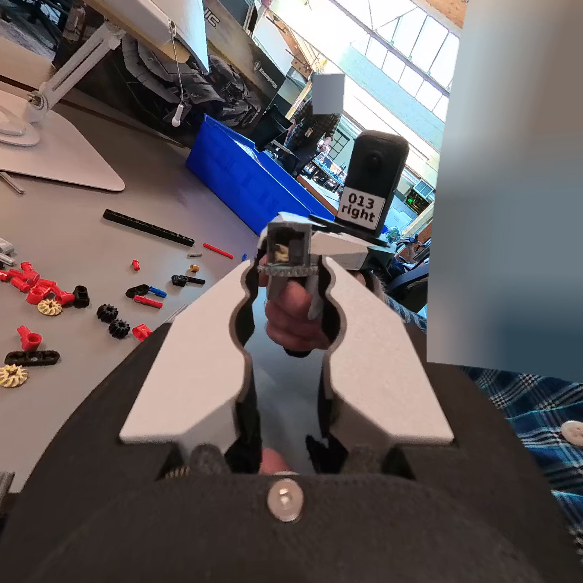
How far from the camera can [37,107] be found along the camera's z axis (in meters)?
0.337

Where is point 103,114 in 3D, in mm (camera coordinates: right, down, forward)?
(-321, -301, 506)

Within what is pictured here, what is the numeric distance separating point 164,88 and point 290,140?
3.620 metres

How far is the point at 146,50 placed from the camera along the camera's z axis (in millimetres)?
531

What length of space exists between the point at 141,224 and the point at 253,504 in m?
0.336

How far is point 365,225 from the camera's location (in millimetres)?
280

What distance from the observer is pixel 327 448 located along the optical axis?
0.268m

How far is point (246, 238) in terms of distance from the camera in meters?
0.527

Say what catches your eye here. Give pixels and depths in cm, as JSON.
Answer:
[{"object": "grey table", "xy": [92, 243], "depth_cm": 26.6}, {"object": "grey differential housing", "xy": [288, 243], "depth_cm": 13.9}]

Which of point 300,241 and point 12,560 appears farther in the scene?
point 300,241

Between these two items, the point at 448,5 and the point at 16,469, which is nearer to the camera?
the point at 16,469

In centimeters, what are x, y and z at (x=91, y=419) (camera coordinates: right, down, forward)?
(-4.4, 2.8, 6.5)

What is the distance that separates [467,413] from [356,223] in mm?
235

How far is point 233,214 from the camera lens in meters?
0.576

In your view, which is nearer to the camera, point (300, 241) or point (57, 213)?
point (300, 241)

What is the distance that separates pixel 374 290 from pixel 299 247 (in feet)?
0.454

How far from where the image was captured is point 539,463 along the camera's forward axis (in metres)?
0.191

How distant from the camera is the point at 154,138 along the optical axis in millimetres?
597
